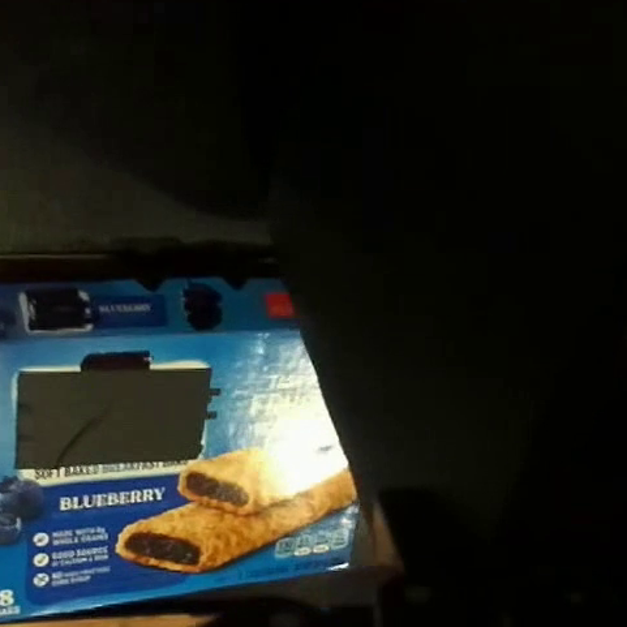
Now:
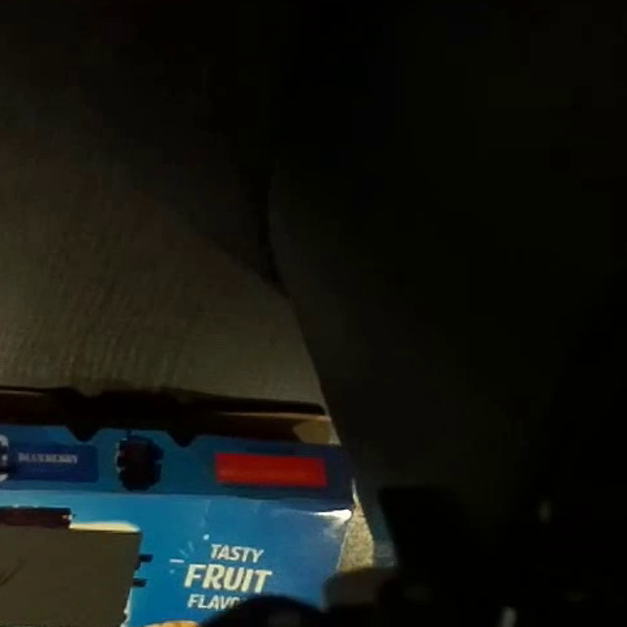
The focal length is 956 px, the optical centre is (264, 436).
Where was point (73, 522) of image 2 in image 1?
[152, 363]
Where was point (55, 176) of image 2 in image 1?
[102, 51]
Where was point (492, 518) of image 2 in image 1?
on the gripper
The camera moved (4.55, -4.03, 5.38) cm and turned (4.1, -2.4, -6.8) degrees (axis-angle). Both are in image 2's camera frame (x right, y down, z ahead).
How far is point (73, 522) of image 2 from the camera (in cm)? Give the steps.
Match in image 1: (152, 363)
Lens distortion: small
Corrected for the turn = (152, 363) rotated by (-4.1, 2.4, 6.8) degrees = (198, 421)
Parallax in x = 198 - 73 = 125 px
Pixels from centre = 198 - 264 = -66 px
Depth = (focal length * move right - pixels from centre * move ahead) / parallax = (956 * 4.55 - (-66) * 5.38) / 125 = (4349.8 - (-355.08)) / 125 = 4704.88 / 125 = 37.6 cm
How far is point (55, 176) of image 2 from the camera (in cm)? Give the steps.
Match in image 1: (102, 51)
Lens distortion: small
Corrected for the turn = (102, 51) rotated by (-4.1, 2.4, 6.8) degrees = (188, 117)
Parallax in x = 188 - 55 = 133 px
Pixels from centre = 188 - 264 = -76 px
Depth = (focal length * move right - pixels from centre * move ahead) / parallax = (956 * 4.55 - (-76) * 5.38) / 133 = (4349.8 - (-408.88)) / 133 = 4758.68 / 133 = 35.8 cm
